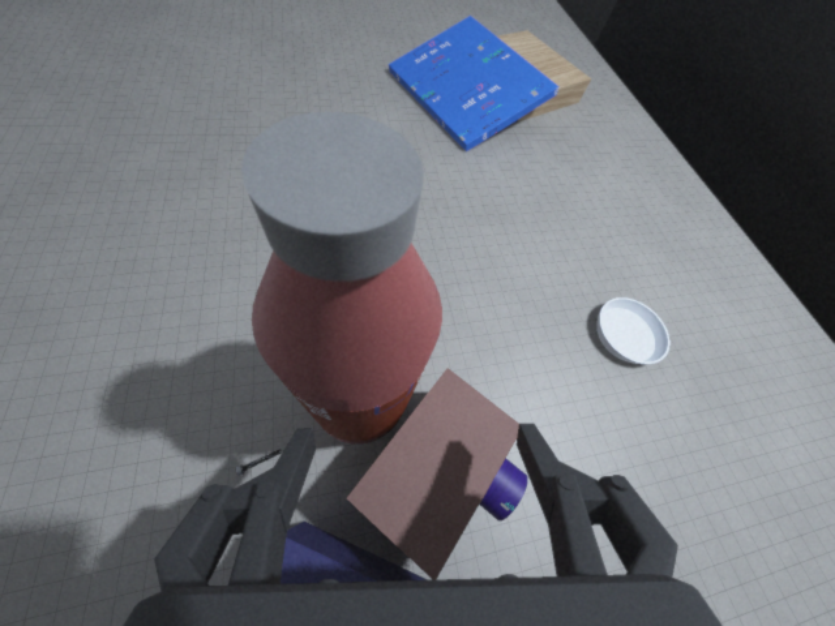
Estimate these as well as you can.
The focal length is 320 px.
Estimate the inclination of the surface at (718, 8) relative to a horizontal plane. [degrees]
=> 90
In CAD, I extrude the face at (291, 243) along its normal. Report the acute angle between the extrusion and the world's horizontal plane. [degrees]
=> 0
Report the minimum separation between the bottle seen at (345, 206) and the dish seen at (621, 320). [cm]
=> 15
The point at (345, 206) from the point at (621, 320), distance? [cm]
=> 26
